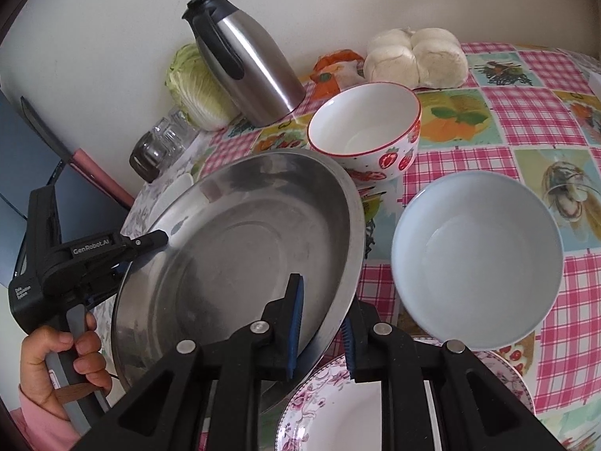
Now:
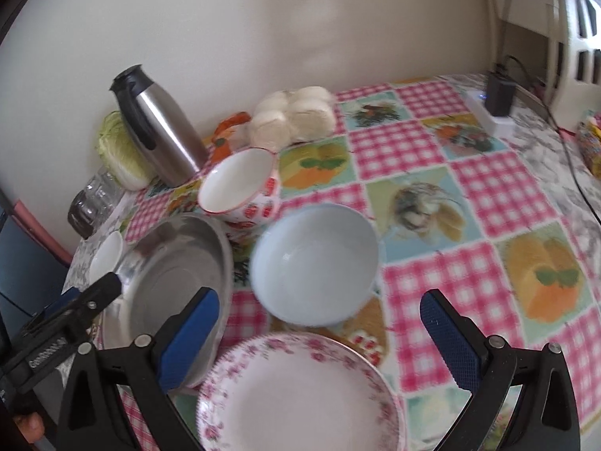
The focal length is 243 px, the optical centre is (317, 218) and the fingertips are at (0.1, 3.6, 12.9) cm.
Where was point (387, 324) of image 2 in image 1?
[537, 331]
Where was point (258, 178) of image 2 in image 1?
[391, 119]
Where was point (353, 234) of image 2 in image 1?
[525, 217]
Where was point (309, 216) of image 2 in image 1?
[470, 182]
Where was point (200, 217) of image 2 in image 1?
[314, 158]
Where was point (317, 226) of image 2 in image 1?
[478, 197]
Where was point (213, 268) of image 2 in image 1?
[312, 231]
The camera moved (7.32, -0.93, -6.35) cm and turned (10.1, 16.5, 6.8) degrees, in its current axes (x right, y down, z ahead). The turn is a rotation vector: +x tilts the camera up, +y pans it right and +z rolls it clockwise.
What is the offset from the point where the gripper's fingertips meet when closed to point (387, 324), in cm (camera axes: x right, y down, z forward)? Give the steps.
Match in image 1: (537, 331)
Lens distortion: too large to triangulate
Depth by eye ≈ 19.9 cm
Right of the camera ≈ 6.4 cm
Down from the camera ≈ 9.6 cm
Offset = (right, down, depth) − fingertips = (6.4, 9.6, 19.9) − (0.1, 3.6, 12.9) = (6.3, 6.0, 7.0) cm
Is that point where the fingertips would close? no
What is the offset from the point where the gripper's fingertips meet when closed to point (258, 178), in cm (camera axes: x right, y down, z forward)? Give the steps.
Match in image 1: (391, 119)
Lens distortion: too large to triangulate
Depth by eye ≈ 34.2 cm
Right of the camera ≈ -8.6 cm
Down from the camera ≈ -5.7 cm
Offset = (right, down, depth) − fingertips = (-8.6, -5.7, 34.2) − (0.1, 3.6, 12.9) = (-8.7, -9.3, 21.3) cm
Is that point where the fingertips would close? no
